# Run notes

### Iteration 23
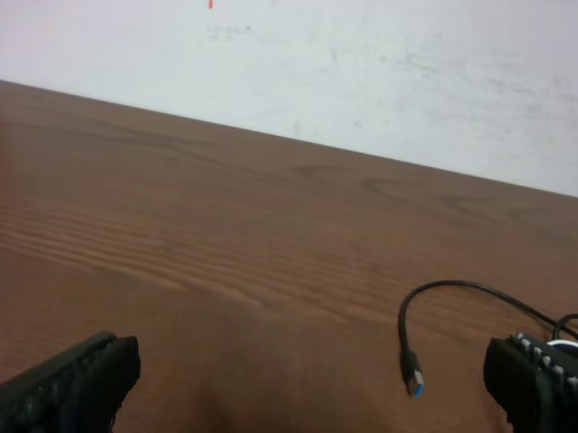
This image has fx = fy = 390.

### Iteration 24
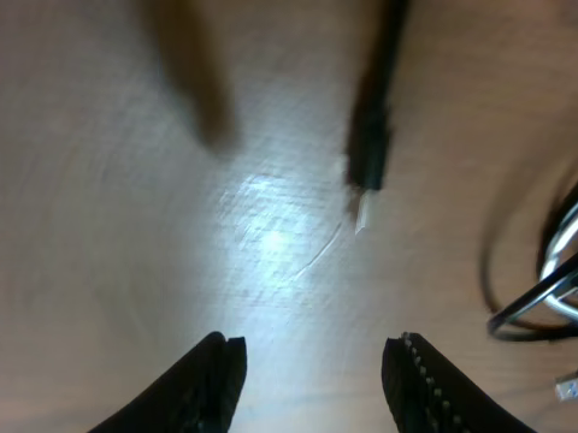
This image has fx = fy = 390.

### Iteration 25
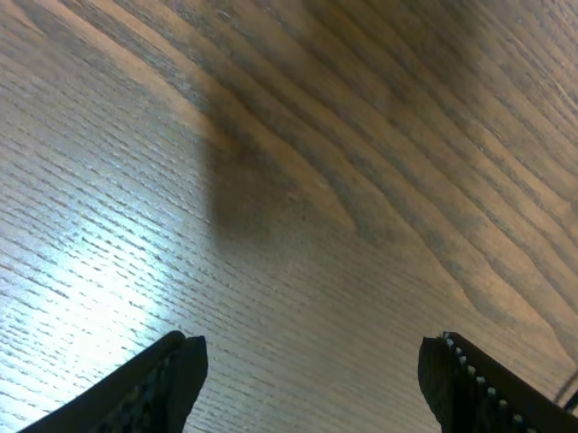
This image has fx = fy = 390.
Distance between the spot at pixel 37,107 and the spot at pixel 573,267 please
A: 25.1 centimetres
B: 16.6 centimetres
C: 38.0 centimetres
A
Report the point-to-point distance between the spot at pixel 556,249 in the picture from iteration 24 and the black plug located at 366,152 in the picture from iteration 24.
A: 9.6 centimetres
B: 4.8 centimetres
A
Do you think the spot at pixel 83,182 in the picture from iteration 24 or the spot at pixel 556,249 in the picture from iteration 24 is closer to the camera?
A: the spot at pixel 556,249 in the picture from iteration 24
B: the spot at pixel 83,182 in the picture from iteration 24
B
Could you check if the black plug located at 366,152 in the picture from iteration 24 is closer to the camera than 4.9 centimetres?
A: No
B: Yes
A
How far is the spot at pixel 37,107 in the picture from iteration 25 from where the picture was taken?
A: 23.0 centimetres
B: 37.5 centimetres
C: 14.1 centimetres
C
